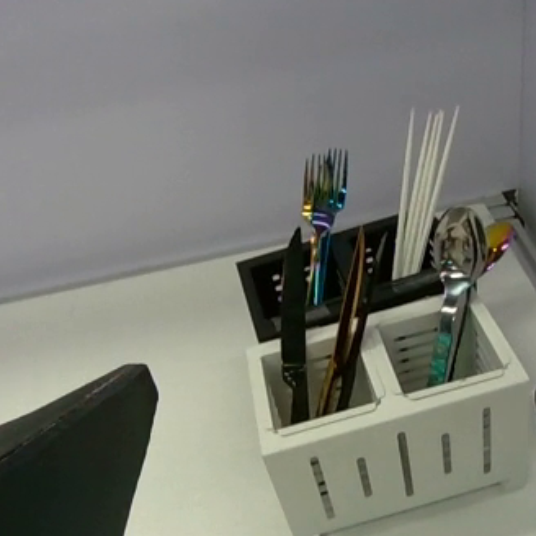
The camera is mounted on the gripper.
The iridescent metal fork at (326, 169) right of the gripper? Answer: no
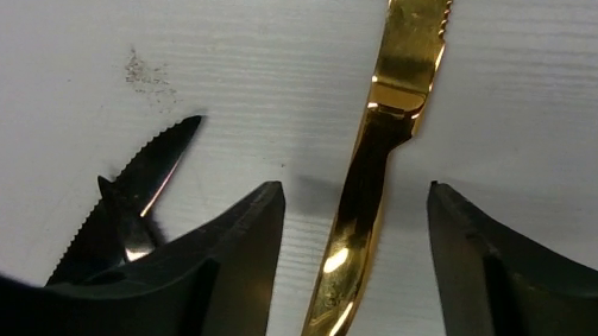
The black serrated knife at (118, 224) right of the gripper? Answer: no
